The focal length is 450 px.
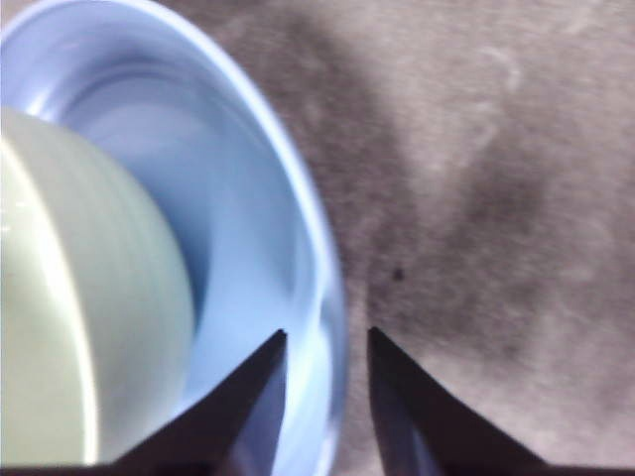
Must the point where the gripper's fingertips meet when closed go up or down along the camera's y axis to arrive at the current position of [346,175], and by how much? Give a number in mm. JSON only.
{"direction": "up", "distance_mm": 48}

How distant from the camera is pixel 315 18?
0.127m

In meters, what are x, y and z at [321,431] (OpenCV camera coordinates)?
(-0.001, 0.054, 0.125)

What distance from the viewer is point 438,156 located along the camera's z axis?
11.6 centimetres

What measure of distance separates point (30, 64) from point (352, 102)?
0.119 meters

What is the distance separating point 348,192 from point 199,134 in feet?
0.179

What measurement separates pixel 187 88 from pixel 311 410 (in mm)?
108

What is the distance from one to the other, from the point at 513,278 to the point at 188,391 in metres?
0.117

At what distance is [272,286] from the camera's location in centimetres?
14.0

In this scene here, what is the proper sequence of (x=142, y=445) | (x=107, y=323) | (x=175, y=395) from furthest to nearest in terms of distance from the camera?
1. (x=175, y=395)
2. (x=107, y=323)
3. (x=142, y=445)

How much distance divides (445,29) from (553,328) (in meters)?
0.078

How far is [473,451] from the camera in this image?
0.225 ft

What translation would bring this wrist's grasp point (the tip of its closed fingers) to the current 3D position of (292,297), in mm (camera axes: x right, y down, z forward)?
(-11, -11, 13)

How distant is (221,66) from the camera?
126mm

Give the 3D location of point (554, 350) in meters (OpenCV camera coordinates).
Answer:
(0.055, 0.028, 0.109)

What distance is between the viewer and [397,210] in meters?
0.123

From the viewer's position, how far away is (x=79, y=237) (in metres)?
0.100

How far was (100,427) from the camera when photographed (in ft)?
0.322

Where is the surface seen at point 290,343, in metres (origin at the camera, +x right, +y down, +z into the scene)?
(-0.011, 0.033, 0.139)

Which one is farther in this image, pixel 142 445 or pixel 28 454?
pixel 28 454

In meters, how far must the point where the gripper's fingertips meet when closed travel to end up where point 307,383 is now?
0.021

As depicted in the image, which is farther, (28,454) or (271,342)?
(28,454)

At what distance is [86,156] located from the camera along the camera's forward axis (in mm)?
118

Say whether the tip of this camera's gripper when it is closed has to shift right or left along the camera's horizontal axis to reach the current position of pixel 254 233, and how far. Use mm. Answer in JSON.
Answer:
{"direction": "left", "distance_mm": 23}

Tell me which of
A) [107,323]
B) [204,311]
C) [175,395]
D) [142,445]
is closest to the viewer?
[142,445]
